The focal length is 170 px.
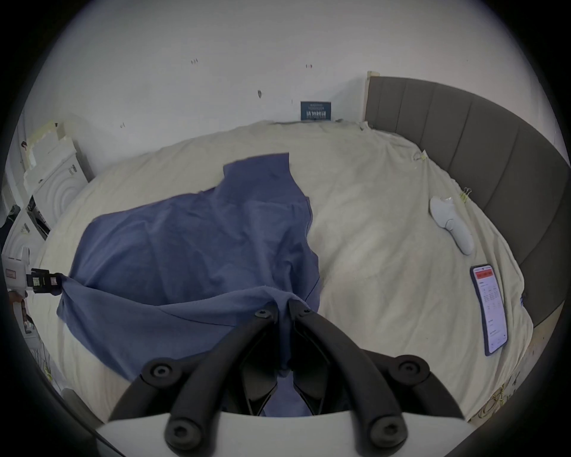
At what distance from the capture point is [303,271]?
0.631 ft

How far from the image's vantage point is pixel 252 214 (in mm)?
253

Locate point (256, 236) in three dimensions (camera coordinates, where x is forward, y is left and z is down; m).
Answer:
(0.226, 0.039, 0.010)

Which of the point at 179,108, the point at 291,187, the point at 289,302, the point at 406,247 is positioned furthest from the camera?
the point at 179,108

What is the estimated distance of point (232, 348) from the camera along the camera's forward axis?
0.056 meters

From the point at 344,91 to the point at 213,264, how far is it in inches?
41.76

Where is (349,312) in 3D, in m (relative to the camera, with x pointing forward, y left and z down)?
(0.168, -0.072, 0.095)

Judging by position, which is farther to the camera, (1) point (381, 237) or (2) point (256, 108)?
(2) point (256, 108)

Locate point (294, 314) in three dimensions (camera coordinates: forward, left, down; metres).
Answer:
(0.083, -0.005, 0.046)

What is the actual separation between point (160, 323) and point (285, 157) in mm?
363

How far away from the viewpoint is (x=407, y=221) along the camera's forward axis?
24.1cm

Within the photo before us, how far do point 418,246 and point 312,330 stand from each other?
242 millimetres

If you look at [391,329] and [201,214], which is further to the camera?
[201,214]

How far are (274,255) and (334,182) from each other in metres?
0.200

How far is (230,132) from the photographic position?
71.0 cm

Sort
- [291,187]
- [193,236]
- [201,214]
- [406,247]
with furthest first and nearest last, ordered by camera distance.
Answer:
[291,187], [201,214], [193,236], [406,247]

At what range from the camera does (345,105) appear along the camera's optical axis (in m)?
0.775

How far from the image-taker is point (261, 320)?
0.258 feet

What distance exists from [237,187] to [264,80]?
0.798 metres

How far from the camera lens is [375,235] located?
23.1 centimetres

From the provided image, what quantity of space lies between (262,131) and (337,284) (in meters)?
0.684

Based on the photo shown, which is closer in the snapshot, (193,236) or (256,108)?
(193,236)

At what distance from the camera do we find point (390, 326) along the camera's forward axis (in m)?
0.149
